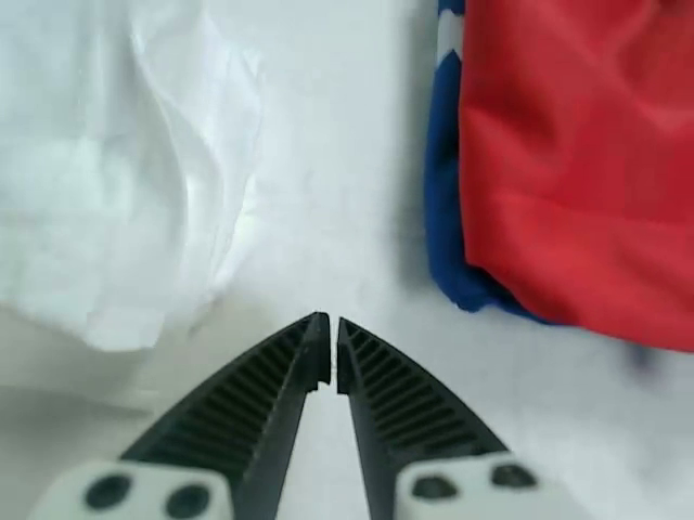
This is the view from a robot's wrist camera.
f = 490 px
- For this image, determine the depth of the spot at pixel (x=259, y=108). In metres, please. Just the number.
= 0.185
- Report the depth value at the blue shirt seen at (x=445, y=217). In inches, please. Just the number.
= 6.3
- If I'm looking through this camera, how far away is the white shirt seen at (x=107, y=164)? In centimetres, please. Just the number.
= 17.3
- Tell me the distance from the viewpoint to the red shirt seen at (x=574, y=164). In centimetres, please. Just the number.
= 14.6
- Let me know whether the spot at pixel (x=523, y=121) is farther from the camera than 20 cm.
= no
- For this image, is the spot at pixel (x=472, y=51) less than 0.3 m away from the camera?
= yes
